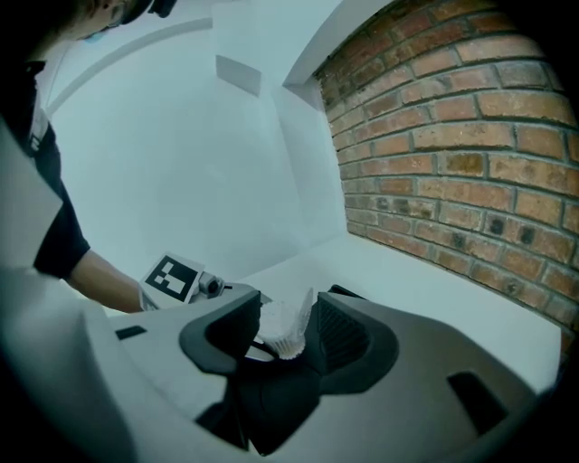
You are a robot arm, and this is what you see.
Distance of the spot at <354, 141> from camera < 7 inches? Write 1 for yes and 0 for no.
0
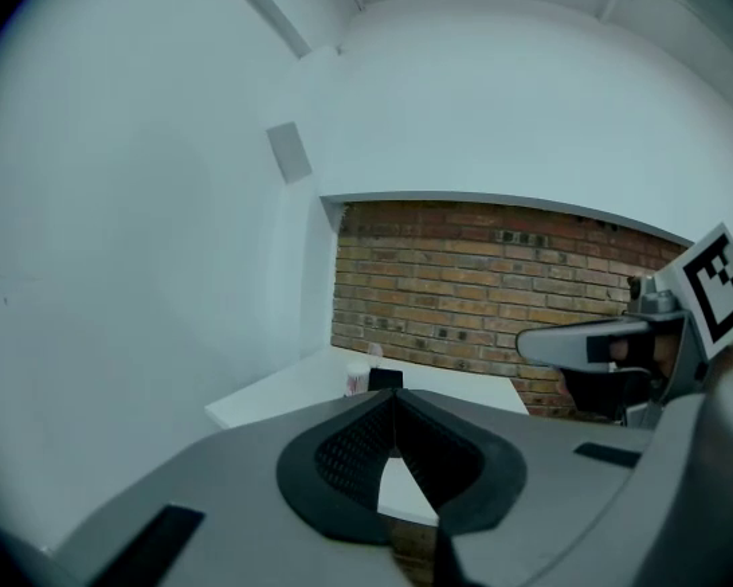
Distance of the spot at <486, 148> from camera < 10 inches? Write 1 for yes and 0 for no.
0
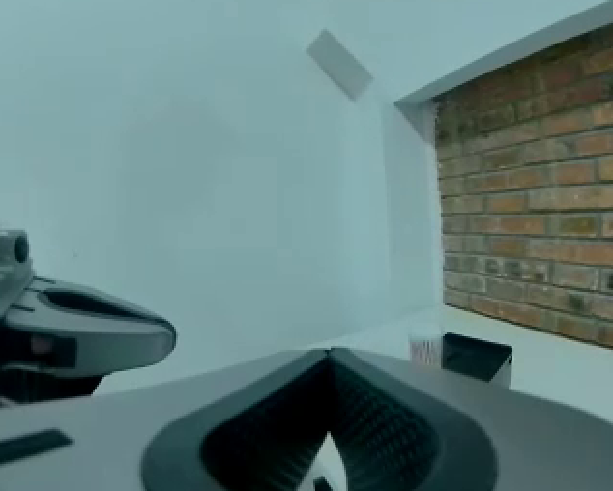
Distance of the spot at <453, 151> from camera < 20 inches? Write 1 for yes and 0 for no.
0
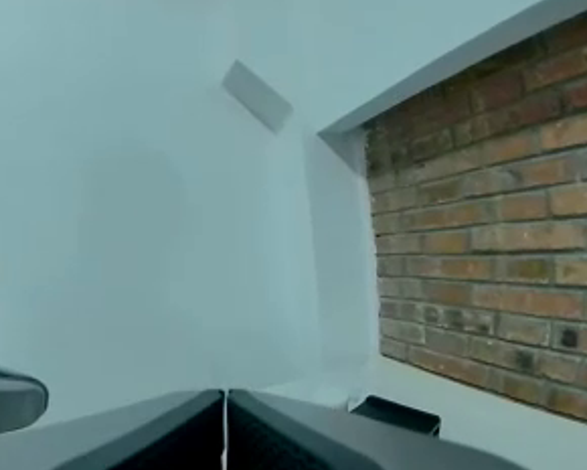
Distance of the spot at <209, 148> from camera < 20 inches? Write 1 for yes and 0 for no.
0
